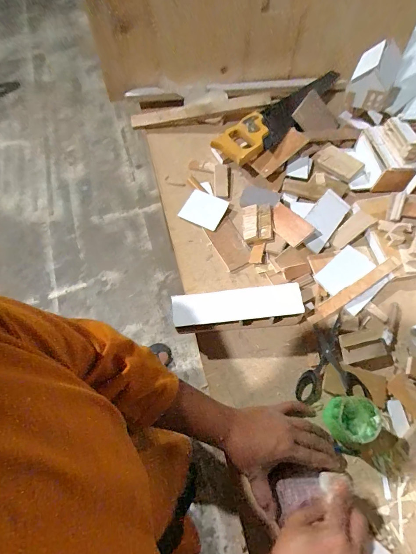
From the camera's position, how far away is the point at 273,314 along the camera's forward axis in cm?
46.9

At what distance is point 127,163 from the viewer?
1.642 m

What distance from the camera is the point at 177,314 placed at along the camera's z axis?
0.474 meters

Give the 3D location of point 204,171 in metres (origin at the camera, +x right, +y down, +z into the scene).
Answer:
(-0.007, -0.227, 0.666)

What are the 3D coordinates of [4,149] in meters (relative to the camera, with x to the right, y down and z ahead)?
(-1.123, -0.705, 1.702)

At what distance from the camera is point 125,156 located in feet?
5.443

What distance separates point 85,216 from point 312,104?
128.6cm

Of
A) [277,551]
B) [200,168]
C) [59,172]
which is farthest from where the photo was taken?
[59,172]

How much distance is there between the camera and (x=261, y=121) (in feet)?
2.128

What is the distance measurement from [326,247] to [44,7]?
1.895 metres

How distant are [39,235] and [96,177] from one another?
1.360 ft

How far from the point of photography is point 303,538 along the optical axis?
337mm

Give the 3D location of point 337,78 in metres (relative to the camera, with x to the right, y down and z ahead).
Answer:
(0.305, -0.468, 0.726)

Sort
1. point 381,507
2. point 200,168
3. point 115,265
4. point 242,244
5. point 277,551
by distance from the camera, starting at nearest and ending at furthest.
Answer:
point 277,551, point 381,507, point 242,244, point 200,168, point 115,265

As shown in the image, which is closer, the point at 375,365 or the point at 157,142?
the point at 375,365

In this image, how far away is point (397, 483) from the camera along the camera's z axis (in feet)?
1.386

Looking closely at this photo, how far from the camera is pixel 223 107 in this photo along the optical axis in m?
0.690

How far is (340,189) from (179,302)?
410mm

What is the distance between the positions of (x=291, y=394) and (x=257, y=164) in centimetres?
44.6

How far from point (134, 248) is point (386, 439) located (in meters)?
1.264

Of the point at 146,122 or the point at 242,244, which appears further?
the point at 146,122

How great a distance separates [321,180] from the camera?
0.623 meters
